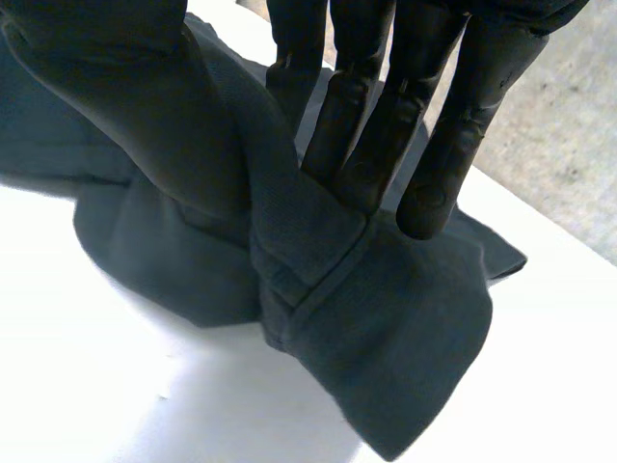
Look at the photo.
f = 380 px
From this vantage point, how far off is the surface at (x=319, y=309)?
approximately 10.7 centimeters

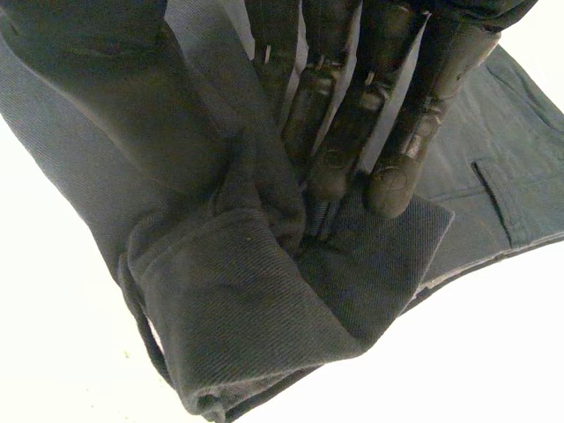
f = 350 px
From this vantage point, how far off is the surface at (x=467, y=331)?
approximately 17.7 centimeters

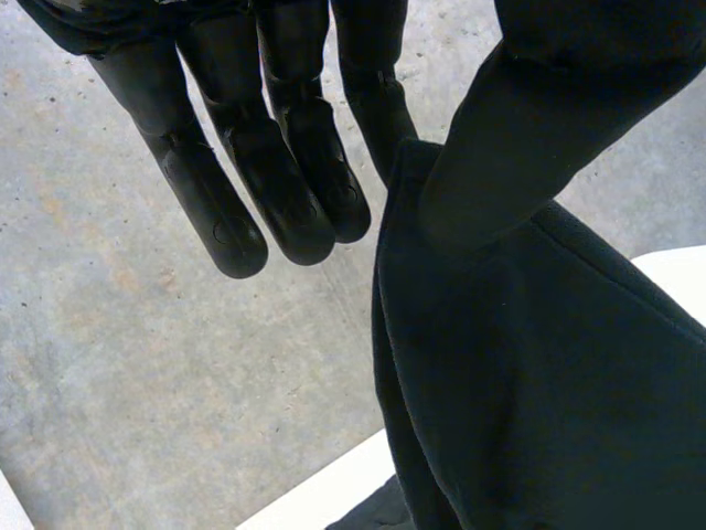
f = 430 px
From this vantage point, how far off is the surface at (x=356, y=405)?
approximately 77.1 centimeters

